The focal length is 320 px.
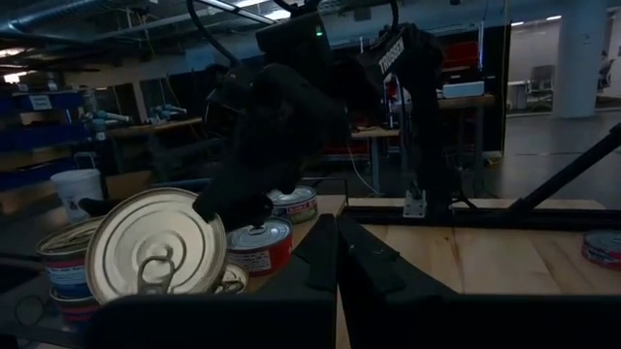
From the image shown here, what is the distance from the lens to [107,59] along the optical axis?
16.031ft

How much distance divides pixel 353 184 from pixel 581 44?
373.1 cm

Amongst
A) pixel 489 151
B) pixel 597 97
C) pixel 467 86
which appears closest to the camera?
pixel 467 86

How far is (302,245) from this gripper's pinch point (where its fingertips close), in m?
0.032

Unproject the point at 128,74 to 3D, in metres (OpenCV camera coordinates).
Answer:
(-2.903, -1.632, 4.921)

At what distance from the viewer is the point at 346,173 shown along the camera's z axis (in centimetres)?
358.9

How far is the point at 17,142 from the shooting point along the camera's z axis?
3654 mm

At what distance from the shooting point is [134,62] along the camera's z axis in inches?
193.08

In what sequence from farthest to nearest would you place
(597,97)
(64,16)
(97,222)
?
(64,16) → (597,97) → (97,222)

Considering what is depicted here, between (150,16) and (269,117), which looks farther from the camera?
(150,16)

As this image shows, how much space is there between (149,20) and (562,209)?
560.4 centimetres

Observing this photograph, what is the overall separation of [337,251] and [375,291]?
0.66 inches

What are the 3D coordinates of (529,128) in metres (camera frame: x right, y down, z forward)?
(3.047, -0.690, 4.379)

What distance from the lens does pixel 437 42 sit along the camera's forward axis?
52.8 cm

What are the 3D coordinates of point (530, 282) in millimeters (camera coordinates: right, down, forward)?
(342, 165, 489)

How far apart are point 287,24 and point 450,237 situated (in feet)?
1.821

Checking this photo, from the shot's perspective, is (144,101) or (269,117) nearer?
(269,117)

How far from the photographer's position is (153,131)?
12.222 feet

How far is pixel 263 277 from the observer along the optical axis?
326 millimetres

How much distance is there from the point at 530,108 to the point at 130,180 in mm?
5368

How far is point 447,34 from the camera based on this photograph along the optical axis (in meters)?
3.699

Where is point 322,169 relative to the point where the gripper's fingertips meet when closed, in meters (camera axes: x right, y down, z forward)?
(0.110, -0.118, 3.653)

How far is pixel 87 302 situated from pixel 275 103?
0.219 meters

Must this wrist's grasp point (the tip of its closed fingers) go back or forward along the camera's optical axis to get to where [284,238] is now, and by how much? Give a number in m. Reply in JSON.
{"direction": "forward", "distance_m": 0.233}

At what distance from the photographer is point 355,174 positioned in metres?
3.536

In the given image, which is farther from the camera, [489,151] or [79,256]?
[489,151]

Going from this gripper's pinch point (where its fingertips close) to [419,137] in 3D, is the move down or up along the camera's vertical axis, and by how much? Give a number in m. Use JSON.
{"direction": "up", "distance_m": 0.101}
